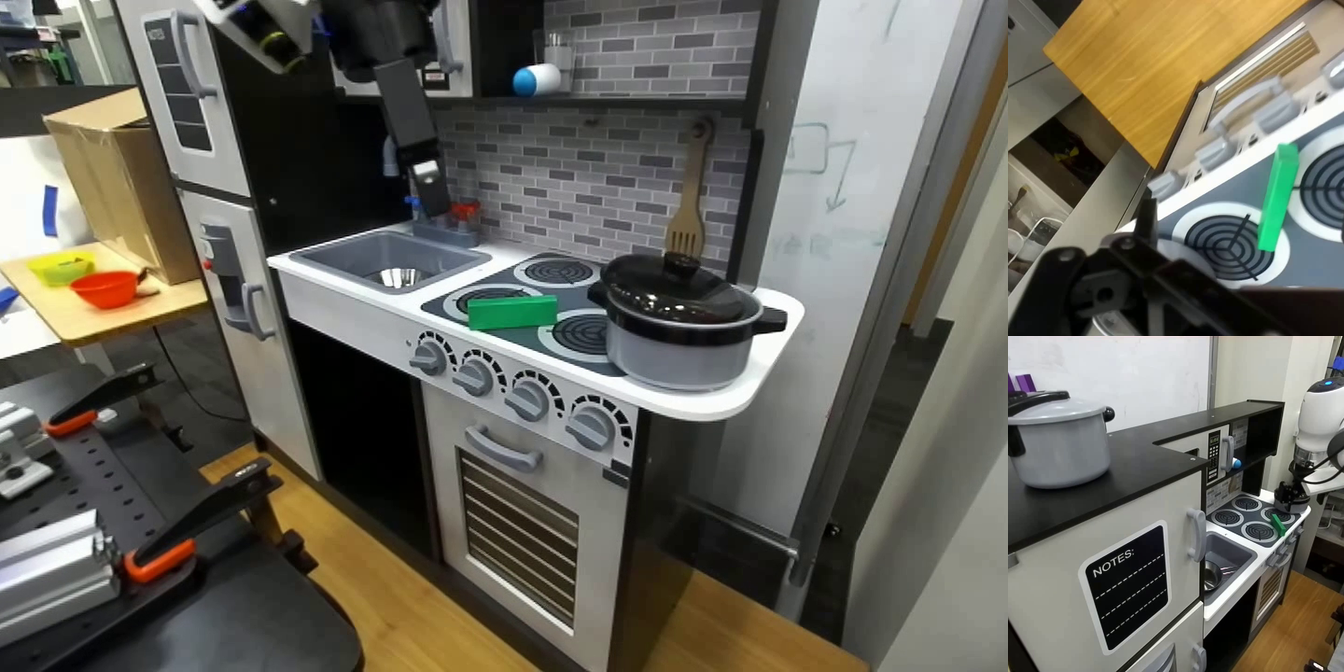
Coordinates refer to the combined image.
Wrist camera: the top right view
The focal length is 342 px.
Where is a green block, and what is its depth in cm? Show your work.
Pixel: (1277, 200)
Edges: (1265, 194), (1289, 199)
Apparent size = sqrt((1289 - 1265)^2 + (199 - 194)^2) = 25 px
Physical size: about 1.9 cm
Distance from the camera = focal length * physical size / apparent size = 342 * 1.9 / 25 = 26.0 cm
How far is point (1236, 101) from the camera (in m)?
0.38
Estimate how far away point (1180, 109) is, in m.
0.84
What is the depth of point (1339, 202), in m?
0.29
